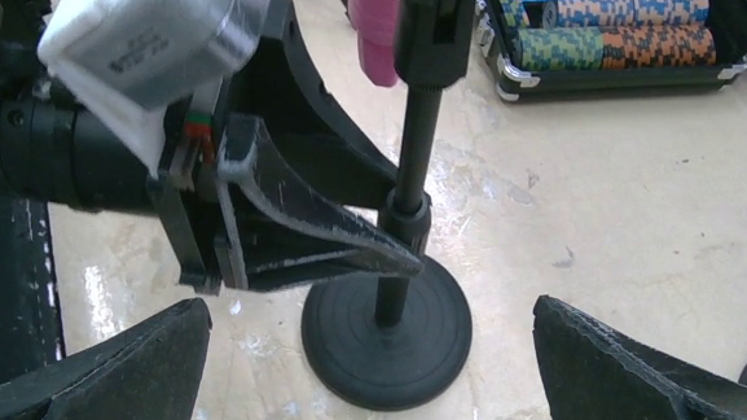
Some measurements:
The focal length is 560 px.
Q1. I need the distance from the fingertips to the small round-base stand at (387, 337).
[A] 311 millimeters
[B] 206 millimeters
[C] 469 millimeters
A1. [B]

